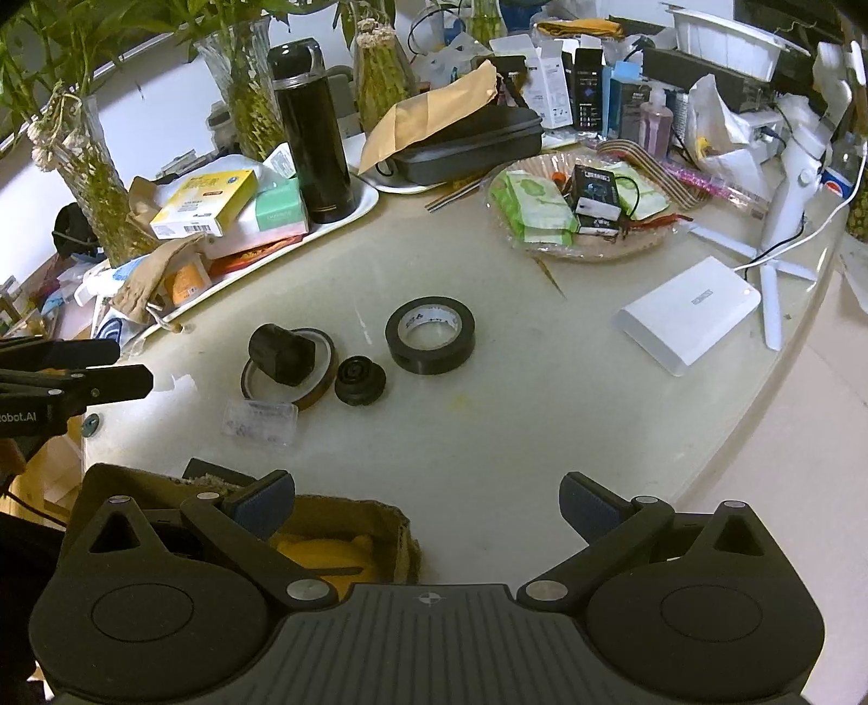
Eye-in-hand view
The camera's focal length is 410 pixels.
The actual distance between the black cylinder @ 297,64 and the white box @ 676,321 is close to 17.9 inches.
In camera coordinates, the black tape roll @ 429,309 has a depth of 13.7 inches.
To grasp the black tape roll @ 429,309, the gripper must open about 2.8 inches.
